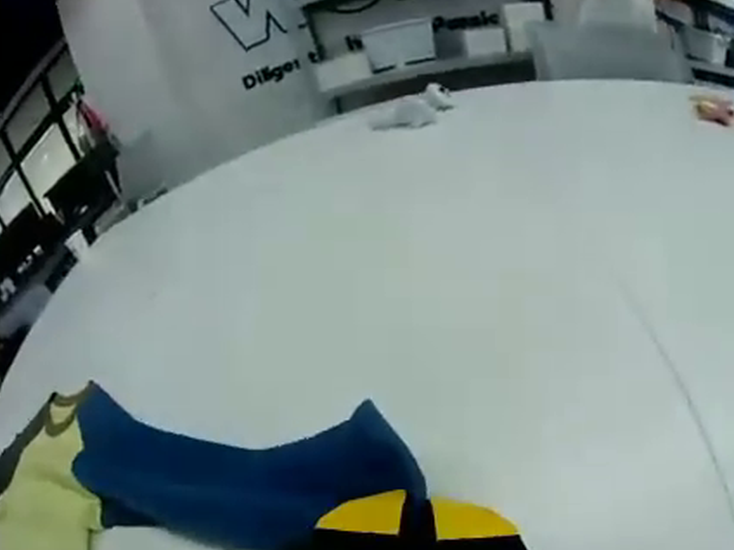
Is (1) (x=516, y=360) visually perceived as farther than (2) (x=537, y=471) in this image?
Yes

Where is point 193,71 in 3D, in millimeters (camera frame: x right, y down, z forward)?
(-1249, -1464, 2095)

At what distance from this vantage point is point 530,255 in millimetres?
269

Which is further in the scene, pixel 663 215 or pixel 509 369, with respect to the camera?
pixel 663 215

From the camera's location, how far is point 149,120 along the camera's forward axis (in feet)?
6.876

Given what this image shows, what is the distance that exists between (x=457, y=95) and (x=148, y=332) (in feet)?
2.476

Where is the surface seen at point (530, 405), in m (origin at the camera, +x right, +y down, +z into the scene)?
(0.088, 0.070, 0.176)

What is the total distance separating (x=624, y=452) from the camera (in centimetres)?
13.4

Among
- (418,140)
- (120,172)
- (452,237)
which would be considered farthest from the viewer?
(120,172)

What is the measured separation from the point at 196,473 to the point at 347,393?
0.118 m

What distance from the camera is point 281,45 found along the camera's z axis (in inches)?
81.82

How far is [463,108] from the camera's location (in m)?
0.653

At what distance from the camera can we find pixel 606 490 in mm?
124

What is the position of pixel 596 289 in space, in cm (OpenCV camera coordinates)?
(15.9, 0.6, 22.1)

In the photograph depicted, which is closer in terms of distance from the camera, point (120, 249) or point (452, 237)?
point (452, 237)

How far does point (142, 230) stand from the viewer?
74.3cm

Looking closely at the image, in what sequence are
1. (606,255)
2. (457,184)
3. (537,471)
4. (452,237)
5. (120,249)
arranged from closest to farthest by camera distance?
(537,471)
(606,255)
(452,237)
(457,184)
(120,249)

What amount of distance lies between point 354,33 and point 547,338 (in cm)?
246.7

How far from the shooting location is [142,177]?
80.35 inches

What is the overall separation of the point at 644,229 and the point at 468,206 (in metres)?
0.172

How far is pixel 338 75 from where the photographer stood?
1.730 meters

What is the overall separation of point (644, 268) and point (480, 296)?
0.133 m

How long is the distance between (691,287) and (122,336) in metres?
0.596
